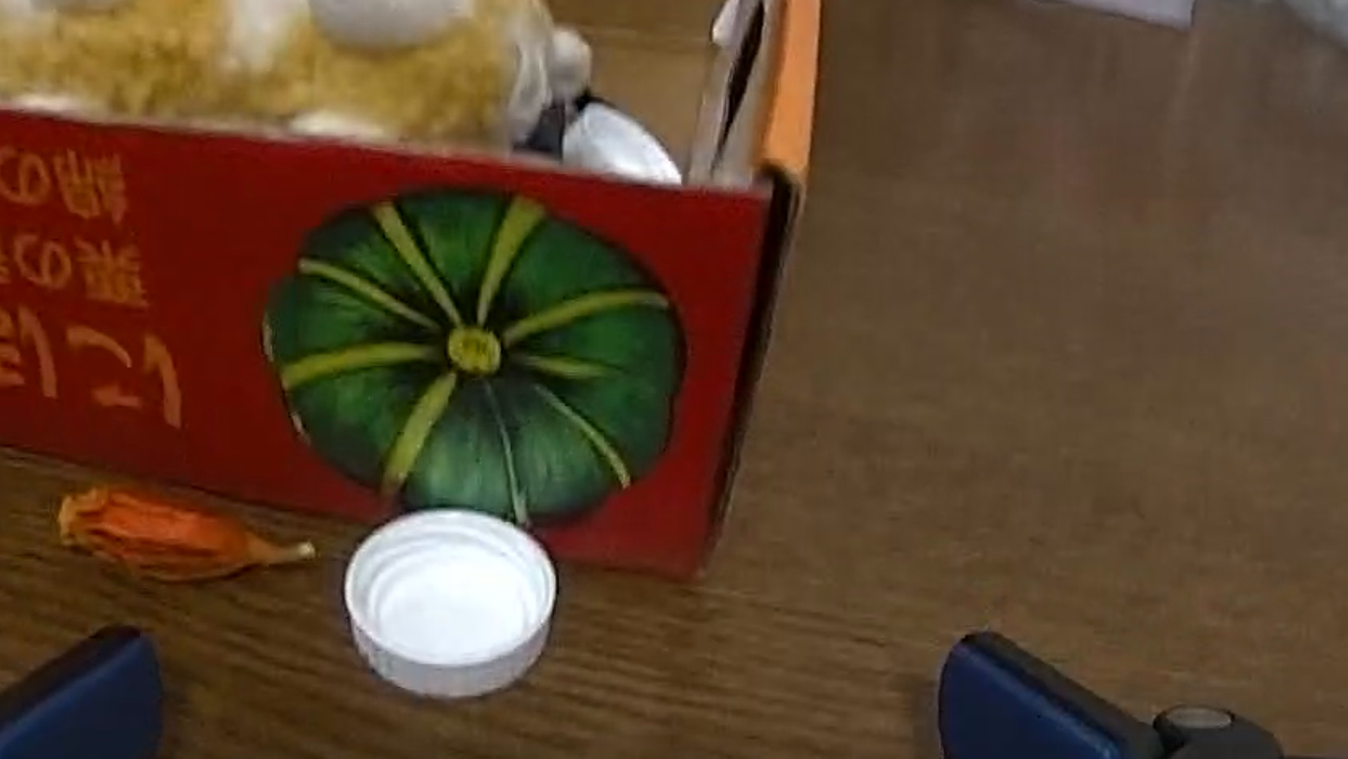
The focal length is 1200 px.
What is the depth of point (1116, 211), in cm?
30.3
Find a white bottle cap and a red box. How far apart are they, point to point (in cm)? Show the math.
White bottle cap: pixel (453, 601), depth ~ 16.8 cm
Red box: pixel (103, 308), depth ~ 17.2 cm
Gap across the image ~ 6.8 cm
Depth gap = 17.2 - 16.8 = 0.4 cm
Total distance = sqrt(gap across the image**2 + depth gap**2) = sqrt(6.8**2 + 0.4**2) = 6.8 cm
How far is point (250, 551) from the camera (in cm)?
17.8
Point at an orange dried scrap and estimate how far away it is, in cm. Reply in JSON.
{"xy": [168, 534], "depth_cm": 17.4}
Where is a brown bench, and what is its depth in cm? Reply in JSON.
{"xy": [1199, 421], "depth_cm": 22.8}
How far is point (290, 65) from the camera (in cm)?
18.0
